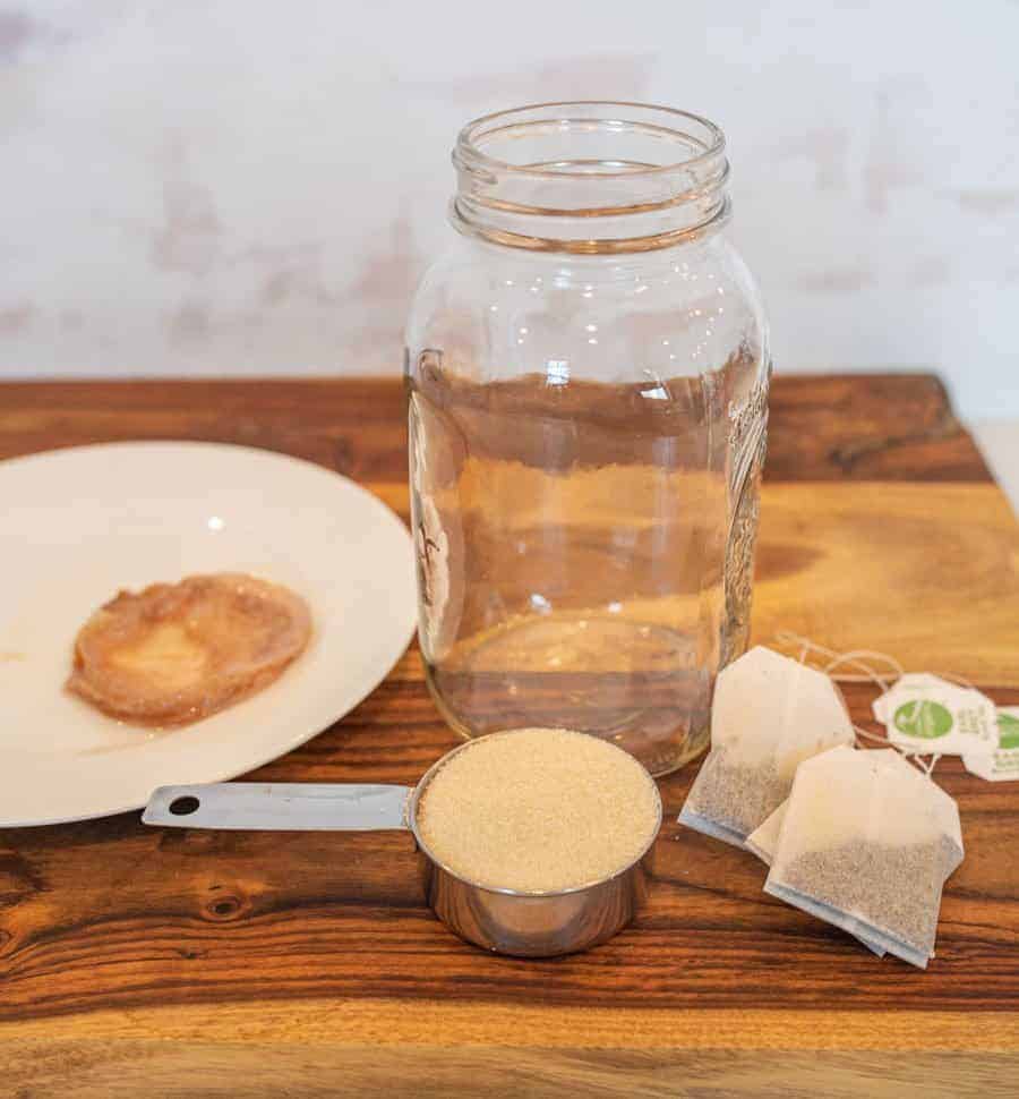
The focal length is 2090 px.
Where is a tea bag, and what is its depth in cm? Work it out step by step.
Location: (868, 849)
Edge pixels: (823, 754), (925, 967)
Size in pixels = sqrt((925 - 823)^2 + (967 - 754)^2) = 236 px
Real size: about 6.6 cm
Distance = focal length * real size / size in pixels = 2090 * 6.6 / 236 = 58.4 cm
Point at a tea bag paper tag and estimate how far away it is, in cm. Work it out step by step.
Location: (938, 717)
Edge pixels: (874, 703), (996, 731)
Size in pixels = sqrt((996 - 874)^2 + (731 - 703)^2) = 125 px
Real size: about 4.0 cm
Distance = focal length * real size / size in pixels = 2090 * 4.0 / 125 = 66.9 cm
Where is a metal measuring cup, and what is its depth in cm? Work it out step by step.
Location: (441, 883)
Edge pixels: (160, 787), (626, 923)
Size in pixels = sqrt((626 - 160)^2 + (923 - 787)^2) = 485 px
Real size: about 13.4 cm
Distance = focal length * real size / size in pixels = 2090 * 13.4 / 485 = 57.7 cm
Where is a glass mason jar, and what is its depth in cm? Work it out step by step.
Location: (588, 429)
Edge pixels: (583, 729), (592, 103)
Size in pixels = sqrt((592 - 583)^2 + (729 - 103)^2) = 626 px
Real size: about 19.7 cm
Distance = focal length * real size / size in pixels = 2090 * 19.7 / 626 = 65.8 cm
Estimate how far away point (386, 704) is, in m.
0.676
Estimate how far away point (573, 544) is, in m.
0.730
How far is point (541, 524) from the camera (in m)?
0.732
